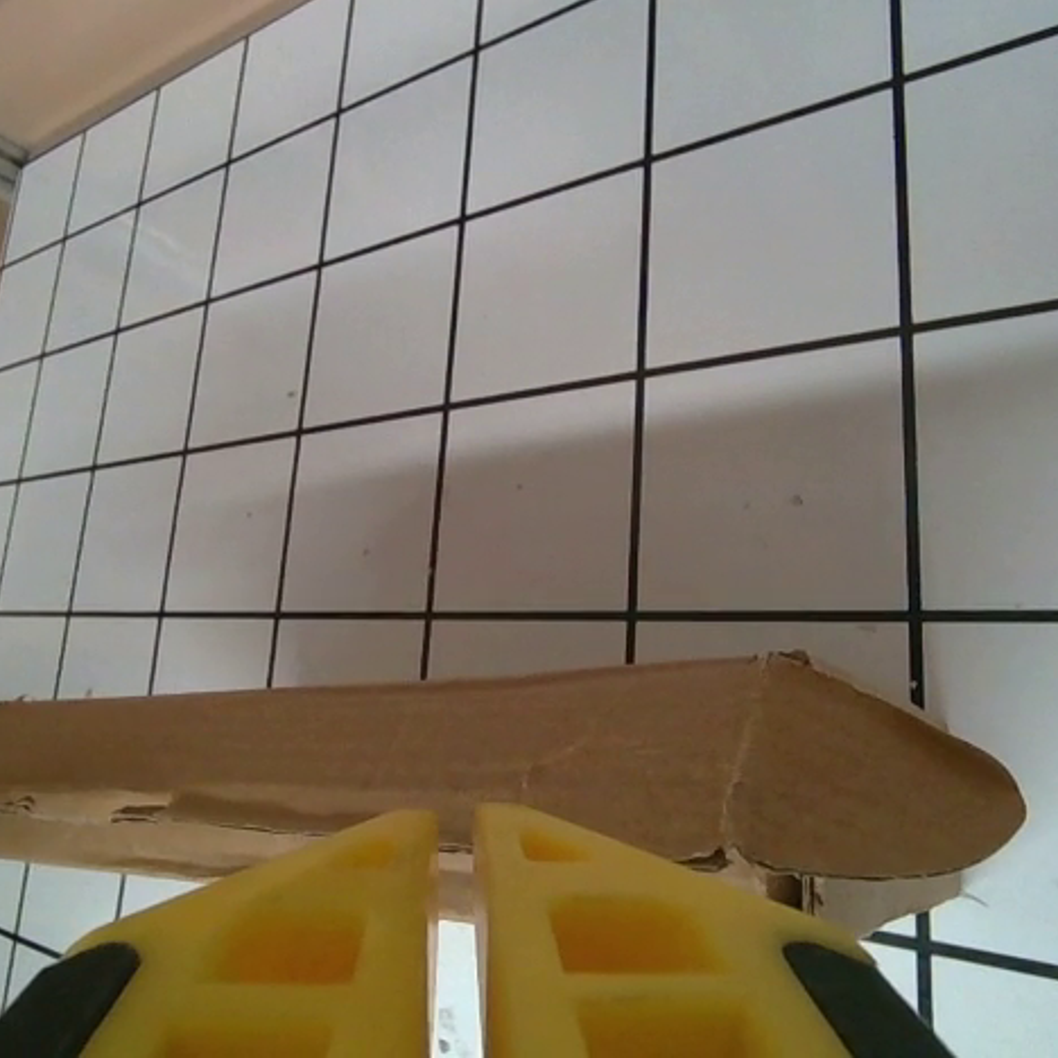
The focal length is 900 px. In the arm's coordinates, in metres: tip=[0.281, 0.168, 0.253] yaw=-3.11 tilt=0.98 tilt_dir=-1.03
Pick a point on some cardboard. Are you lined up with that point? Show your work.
Cardboard: at (733, 765)
Where the gripper would land, going straight down: (661, 847)
Gap right in the image ≈ 0.009 m
Gap up in the image ≈ 0.012 m
Image right, in the arm's axes = (cos(yaw), sin(yaw)) = (cos(-3.11), sin(-3.11)) = (-1.000, -0.032)
Image up, in the arm's axes = (-sin(yaw), cos(yaw)) = (0.032, -1.000)
Move = gap right × image right + gap up × image up = 0.009 × (-1.000, -0.032) + 0.012 × (0.032, -1.000) = (-0.009, -0.012) m
New position = tip + move = (0.281, 0.168) + (-0.009, -0.012) = (0.272, 0.156) m
Distance to move = √((-0.009)² + (-0.012)²) = 0.015 m
Lined up (within 0.02 m)? 0.015 < 0.02, so yes
